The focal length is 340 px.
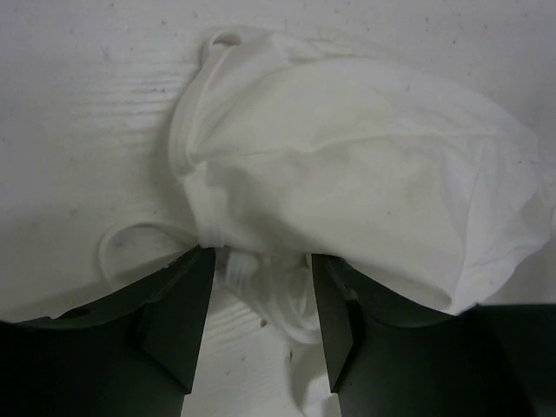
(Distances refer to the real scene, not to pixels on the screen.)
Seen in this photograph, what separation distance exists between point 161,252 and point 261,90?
83 millimetres

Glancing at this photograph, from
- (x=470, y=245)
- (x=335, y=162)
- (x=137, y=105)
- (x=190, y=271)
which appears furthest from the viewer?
(x=470, y=245)

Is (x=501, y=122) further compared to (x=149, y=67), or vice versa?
(x=501, y=122)

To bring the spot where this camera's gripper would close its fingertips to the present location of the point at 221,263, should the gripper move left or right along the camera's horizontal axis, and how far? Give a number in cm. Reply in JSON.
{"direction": "left", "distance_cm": 1.9}

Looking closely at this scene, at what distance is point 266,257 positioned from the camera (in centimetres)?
15.9

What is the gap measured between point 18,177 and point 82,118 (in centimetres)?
3.1

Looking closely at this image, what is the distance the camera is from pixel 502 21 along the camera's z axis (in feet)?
0.78

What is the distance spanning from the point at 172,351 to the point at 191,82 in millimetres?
103

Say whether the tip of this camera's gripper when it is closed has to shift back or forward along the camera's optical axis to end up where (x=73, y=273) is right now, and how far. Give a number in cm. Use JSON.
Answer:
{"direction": "back", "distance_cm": 1.9}

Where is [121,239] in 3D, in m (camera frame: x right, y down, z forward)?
(-0.061, 0.011, 0.137)

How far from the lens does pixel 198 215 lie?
141 millimetres

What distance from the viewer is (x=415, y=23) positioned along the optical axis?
0.20 meters

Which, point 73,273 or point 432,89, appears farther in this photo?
point 432,89

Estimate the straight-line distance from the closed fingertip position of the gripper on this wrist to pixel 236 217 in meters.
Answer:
0.02

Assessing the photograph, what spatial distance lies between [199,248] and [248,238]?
0.02 meters

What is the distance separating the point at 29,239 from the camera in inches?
4.85

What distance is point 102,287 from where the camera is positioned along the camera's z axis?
136mm

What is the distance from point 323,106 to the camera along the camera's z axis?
164mm

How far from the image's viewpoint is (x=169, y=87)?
0.462 ft

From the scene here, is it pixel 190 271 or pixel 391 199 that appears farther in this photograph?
pixel 391 199

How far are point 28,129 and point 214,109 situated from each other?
0.07 m

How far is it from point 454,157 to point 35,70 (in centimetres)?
22.0

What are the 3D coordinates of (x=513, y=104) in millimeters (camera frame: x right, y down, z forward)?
(182, -82, 252)

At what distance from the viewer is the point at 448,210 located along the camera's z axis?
0.20m

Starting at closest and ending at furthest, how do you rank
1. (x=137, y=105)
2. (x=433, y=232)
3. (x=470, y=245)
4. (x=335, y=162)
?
(x=137, y=105)
(x=335, y=162)
(x=433, y=232)
(x=470, y=245)

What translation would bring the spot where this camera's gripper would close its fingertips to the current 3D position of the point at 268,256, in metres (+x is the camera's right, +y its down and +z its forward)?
(0.003, 0.004, 0.009)

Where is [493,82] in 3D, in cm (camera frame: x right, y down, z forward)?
(15.9, -9.4, 23.9)
